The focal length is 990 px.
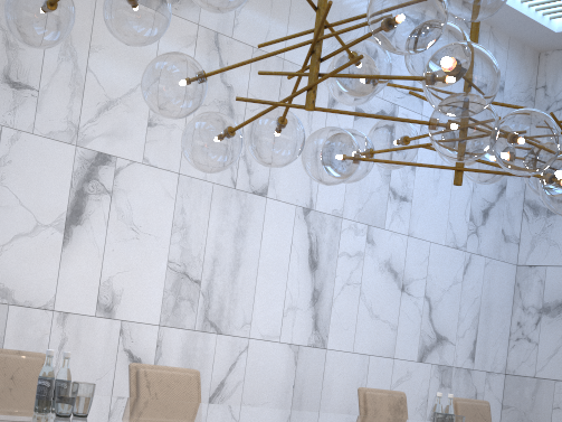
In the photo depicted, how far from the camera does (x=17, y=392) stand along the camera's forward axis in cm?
408

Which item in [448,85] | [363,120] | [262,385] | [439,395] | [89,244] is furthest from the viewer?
[363,120]

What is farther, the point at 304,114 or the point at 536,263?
the point at 536,263

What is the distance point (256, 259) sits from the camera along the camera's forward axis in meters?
8.69

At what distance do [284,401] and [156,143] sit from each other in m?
2.65

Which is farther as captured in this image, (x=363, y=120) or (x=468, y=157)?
(x=363, y=120)

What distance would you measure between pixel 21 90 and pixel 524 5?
230 inches

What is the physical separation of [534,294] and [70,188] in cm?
600

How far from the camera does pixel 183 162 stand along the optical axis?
26.7 feet

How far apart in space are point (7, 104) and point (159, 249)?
171cm

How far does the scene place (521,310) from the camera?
11.4 metres

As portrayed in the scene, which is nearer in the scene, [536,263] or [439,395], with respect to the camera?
[439,395]

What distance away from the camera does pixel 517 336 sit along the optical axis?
11329mm

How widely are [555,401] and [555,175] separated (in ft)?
23.4

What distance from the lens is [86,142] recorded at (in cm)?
749

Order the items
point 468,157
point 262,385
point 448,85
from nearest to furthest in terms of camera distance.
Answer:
point 448,85, point 468,157, point 262,385

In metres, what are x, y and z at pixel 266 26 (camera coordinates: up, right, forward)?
(1.61, -0.13, 8.83)

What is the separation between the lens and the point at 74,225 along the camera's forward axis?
7396 millimetres

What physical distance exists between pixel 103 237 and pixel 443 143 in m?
4.04

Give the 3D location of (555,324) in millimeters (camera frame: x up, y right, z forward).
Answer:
(-1246, 3012, 11028)

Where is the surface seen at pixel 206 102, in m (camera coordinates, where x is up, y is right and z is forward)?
(0.90, -0.63, 8.33)

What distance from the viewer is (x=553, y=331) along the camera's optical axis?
36.2 ft

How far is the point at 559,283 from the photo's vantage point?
11105 mm
